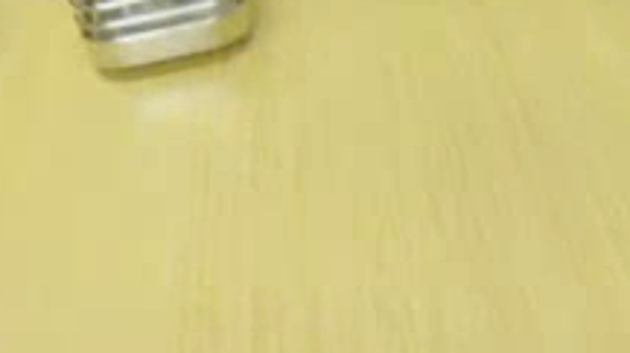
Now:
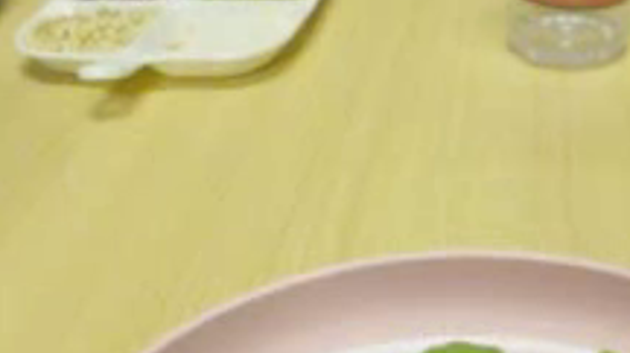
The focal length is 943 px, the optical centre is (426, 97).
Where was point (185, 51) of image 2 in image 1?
out of view
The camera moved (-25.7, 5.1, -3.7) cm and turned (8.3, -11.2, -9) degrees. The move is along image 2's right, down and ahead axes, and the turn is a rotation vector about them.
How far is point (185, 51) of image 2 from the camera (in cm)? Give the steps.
Match in image 1: out of view, so can't triangulate
Depth ≈ 45.3 cm
